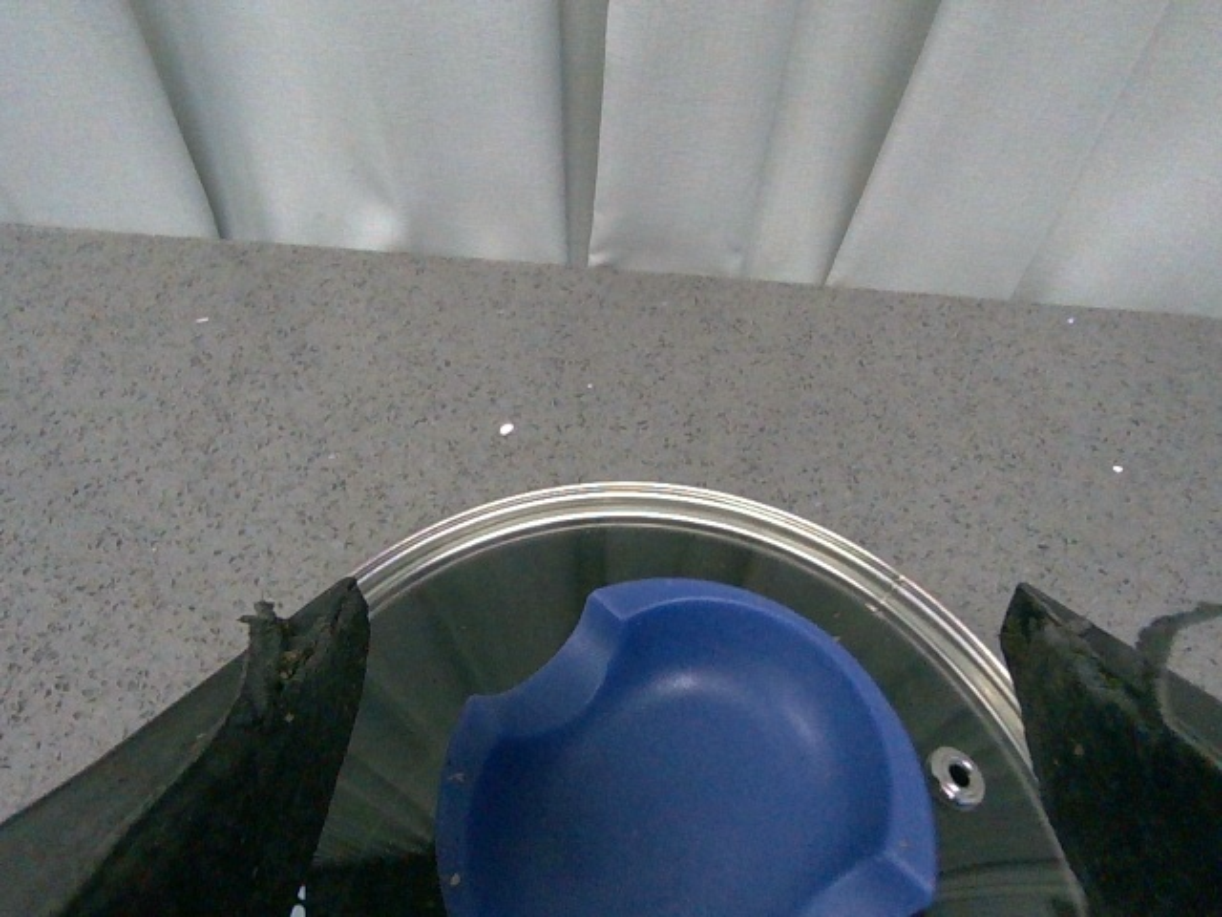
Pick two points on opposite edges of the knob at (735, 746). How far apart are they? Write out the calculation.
Physical size ~ 5.7 cm
Edge pixels: (447, 746), (911, 746)
Size in the image = 911 - 447 = 464 px
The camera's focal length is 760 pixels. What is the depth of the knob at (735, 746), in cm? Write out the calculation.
Distance = focal length * physical size / size in the image = 760 * 5.7 / 464 = 9.3 cm
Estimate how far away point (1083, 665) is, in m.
0.085
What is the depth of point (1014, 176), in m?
0.338
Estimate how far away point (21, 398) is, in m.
0.313
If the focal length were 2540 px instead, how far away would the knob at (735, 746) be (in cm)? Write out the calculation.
Distance = focal length * physical size / size in the image = 2540 * 5.7 / 464 = 31.2 cm
